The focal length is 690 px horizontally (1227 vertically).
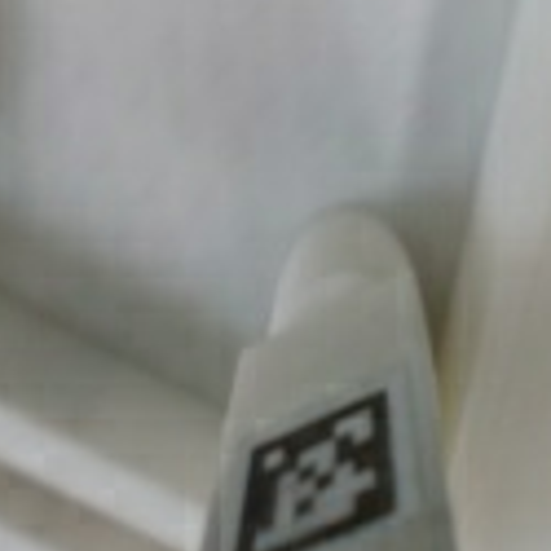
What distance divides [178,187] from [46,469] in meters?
0.041

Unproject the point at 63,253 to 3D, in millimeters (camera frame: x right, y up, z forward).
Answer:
(-45, 2, 153)

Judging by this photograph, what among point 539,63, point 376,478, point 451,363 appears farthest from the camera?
point 451,363

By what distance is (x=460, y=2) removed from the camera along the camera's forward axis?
13.6cm

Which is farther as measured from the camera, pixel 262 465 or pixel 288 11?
pixel 288 11

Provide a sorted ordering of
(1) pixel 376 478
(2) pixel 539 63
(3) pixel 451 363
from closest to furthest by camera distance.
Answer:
(1) pixel 376 478, (2) pixel 539 63, (3) pixel 451 363

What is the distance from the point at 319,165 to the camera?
14.5 centimetres

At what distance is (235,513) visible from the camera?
8.8 cm

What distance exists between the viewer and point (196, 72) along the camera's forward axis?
0.144 m

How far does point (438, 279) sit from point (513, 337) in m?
0.028

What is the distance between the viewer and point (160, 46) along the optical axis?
0.143m

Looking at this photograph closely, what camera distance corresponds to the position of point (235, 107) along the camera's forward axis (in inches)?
5.68

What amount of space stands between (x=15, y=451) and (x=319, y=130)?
7.0cm

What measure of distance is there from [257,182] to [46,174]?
44 millimetres

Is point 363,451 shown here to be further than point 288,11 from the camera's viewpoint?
No

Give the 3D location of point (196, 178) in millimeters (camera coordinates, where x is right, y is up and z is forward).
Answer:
(-16, 11, 148)

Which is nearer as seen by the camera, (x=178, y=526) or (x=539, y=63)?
(x=539, y=63)

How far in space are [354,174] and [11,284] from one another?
0.075 metres

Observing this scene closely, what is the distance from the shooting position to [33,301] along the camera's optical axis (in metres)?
0.156

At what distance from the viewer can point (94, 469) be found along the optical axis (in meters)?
0.138

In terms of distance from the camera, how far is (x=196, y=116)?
0.477 ft

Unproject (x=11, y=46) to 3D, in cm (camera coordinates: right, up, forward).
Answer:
(-5.2, 2.6, 14.6)

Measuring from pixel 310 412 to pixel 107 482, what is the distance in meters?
0.056
